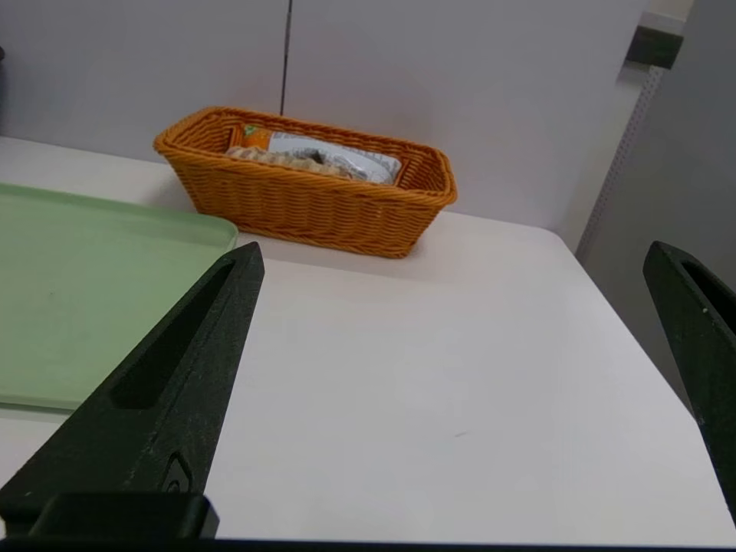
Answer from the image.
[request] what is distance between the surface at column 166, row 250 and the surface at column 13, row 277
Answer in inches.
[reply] Approx. 4.5 inches.
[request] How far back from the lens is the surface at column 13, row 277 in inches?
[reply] Approx. 15.6 inches.
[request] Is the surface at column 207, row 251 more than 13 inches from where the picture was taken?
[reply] Yes.
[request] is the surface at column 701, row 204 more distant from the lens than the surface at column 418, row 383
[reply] Yes.
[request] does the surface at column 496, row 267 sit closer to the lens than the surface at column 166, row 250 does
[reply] No.
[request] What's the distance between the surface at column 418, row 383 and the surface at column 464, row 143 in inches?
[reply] Approx. 15.3 inches.
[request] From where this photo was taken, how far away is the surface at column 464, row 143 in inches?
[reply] Approx. 25.4 inches.
